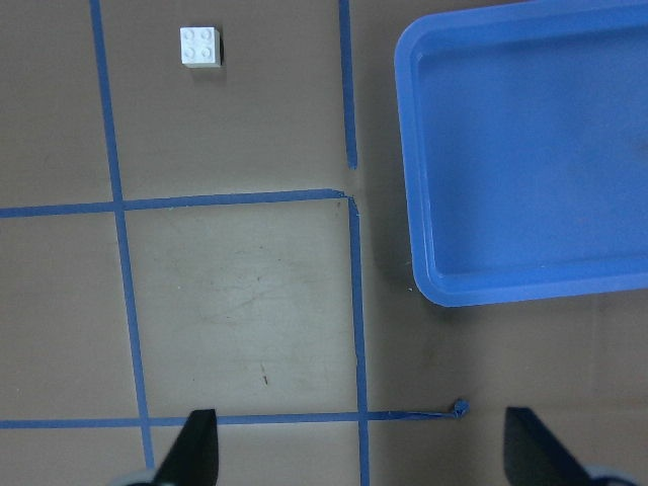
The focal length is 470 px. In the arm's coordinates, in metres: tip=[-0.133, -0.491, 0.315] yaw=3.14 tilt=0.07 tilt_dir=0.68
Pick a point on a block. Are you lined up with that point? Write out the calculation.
Block: pixel (198, 41)
Spot straight below the gripper: (356, 253)
Gap right in the image: about -0.148 m
Gap up in the image: about 0.208 m
Image right, in the arm's axes = (cos(yaw), sin(yaw)) = (cos(3.14), sin(3.14)) = (-1.000, 0.002)
Image up, in the arm's axes = (-sin(yaw), cos(yaw)) = (-0.002, -1.000)
Move = gap right * image right + gap up * image up = -0.148 * (-1.000, 0.002) + 0.208 * (-0.002, -1.000) = (0.148, -0.208) m
New position = tip + move = (-0.133, -0.491) + (0.148, -0.208) = (0.015, -0.699) m
Length of the move = sqrt(0.148^2 + (-0.208)^2) = 0.255 m
Lined up (within 0.02 m)? 0.255 >= 0.02, so no
